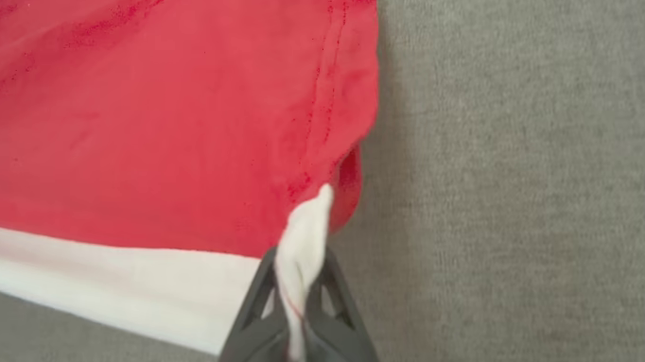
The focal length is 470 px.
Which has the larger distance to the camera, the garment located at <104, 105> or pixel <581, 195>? The garment located at <104, 105>.
